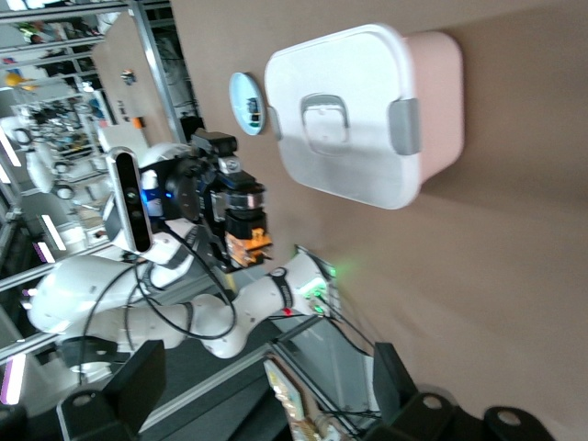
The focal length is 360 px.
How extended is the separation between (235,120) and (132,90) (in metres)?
1.914

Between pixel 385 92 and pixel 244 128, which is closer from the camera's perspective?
pixel 385 92

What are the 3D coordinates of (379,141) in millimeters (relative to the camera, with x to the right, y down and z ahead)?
(109, -104, 462)

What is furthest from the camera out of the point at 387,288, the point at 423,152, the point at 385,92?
the point at 387,288

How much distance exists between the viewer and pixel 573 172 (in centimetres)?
42.5

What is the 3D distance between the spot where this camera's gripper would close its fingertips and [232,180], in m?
0.183

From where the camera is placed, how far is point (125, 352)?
0.771m

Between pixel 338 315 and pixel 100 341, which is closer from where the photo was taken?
pixel 100 341

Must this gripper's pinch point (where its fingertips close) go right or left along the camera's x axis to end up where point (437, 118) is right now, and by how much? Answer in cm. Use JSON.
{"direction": "right", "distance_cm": 19.6}

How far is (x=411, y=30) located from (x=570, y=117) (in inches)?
10.10

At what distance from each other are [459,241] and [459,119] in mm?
213

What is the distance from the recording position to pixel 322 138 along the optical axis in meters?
0.567

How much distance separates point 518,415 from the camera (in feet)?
0.312

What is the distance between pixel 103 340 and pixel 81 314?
4.76 inches

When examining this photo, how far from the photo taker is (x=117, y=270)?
0.628m

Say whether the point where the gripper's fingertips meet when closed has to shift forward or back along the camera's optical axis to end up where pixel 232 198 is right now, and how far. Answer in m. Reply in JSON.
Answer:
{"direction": "forward", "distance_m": 0.144}

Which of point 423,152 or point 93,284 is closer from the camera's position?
point 423,152

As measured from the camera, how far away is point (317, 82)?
0.524 meters

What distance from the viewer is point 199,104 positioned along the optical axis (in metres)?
1.474

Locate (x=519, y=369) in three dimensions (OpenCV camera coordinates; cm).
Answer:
(38.1, 25.3, 60.1)

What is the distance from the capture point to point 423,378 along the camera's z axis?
0.854 meters

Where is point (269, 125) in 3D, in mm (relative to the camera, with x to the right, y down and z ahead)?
(-78, -281, 1035)

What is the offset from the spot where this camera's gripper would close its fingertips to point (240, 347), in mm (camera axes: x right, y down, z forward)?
(-138, 273, 775)

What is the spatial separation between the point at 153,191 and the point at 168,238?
0.075 m

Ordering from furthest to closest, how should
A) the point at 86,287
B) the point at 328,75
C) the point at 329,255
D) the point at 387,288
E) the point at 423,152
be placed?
the point at 329,255 → the point at 387,288 → the point at 86,287 → the point at 328,75 → the point at 423,152

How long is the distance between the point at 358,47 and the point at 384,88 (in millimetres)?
62

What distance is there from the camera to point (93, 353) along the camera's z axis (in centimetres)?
71.0
